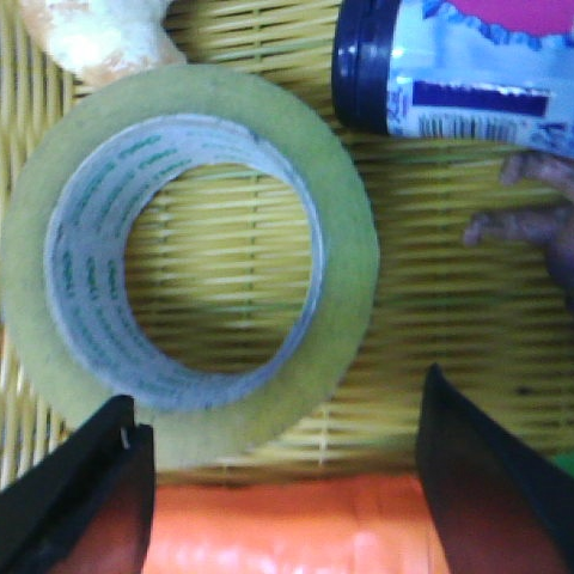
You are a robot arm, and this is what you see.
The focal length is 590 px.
<question>Project the centers of the tape seen at <163, 122> and the small labelled can seen at <541, 74> onto the image's horizontal axis. Which end of the resulting interval, left or right, comes from the tape seen at <163, 122>?</question>
<answer>left</answer>
<question>Exchanging the tape seen at <163, 122> with the small labelled can seen at <541, 74>, does the small labelled can seen at <541, 74> travel toward the image's left or right side?</question>
<answer>left</answer>
